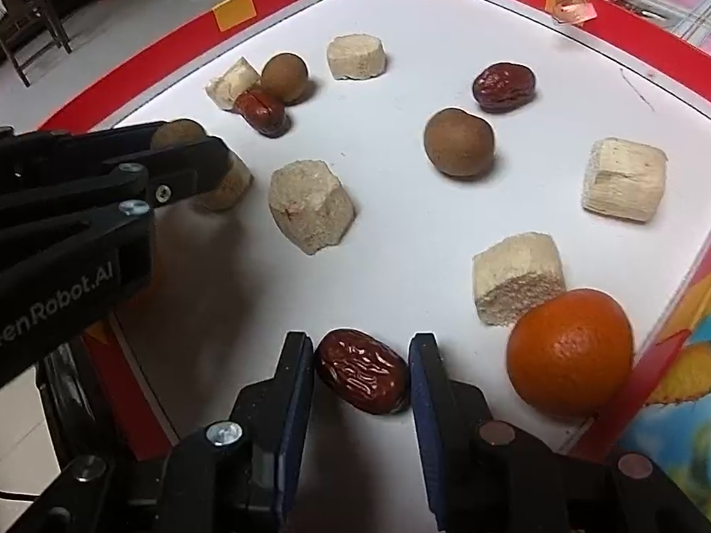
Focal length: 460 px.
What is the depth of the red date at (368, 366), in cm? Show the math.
Physical span ≈ 1.9 cm
Endpoints: (345, 401), (384, 343)
Span in the image = √((384 − 345)² + (401 − 343)²) = 70 px
Distance = focal length × physical span / span in the image = 460 × 1.9 / 70 = 12.5 cm
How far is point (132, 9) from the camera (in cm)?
271.5
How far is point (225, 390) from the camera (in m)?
0.131
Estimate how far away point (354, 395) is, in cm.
11.6
